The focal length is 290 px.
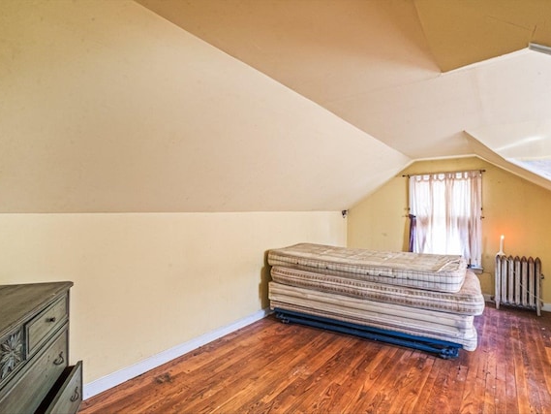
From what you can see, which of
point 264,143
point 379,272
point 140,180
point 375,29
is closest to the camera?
point 375,29

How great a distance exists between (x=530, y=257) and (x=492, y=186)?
1.12 metres

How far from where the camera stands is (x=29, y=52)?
3.99 feet

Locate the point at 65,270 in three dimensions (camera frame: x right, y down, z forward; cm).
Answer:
(-145, 44, 202)

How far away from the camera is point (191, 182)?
2.44 meters

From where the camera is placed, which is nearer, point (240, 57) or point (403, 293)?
point (240, 57)

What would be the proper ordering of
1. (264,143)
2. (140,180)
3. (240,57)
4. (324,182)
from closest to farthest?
(240,57) < (140,180) < (264,143) < (324,182)

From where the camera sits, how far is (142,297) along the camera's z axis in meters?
2.46

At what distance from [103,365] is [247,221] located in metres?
1.90

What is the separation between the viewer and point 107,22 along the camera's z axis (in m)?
1.27

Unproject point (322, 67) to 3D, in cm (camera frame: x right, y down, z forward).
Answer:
(28, -83, 171)

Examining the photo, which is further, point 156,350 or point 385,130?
point 385,130

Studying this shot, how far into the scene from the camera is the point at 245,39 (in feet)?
4.83

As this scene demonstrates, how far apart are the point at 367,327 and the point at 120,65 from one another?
3.05 meters

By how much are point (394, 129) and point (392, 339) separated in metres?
2.15

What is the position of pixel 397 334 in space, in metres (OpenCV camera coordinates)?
(1.22, 1.26, 2.86)

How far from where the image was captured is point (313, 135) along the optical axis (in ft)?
8.99

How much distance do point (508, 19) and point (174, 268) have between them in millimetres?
2727

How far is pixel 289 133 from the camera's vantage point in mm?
2545

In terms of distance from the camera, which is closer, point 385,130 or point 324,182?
point 385,130

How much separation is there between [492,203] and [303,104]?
382 cm

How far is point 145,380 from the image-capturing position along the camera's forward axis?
2.33m

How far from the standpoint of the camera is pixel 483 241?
443cm
